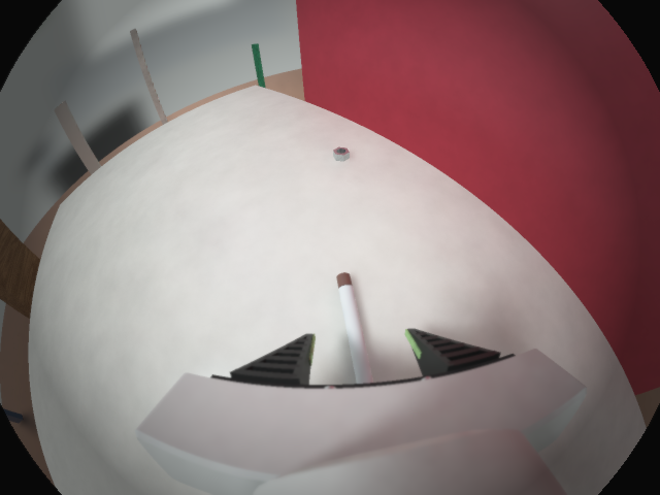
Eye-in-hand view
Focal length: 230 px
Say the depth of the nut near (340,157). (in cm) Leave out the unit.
27.7
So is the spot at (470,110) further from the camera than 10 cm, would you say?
yes
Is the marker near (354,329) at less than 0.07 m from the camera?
no
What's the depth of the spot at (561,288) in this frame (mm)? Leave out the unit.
163
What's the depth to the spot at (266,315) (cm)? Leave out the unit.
17.1
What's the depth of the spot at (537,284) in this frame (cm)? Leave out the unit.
17.0
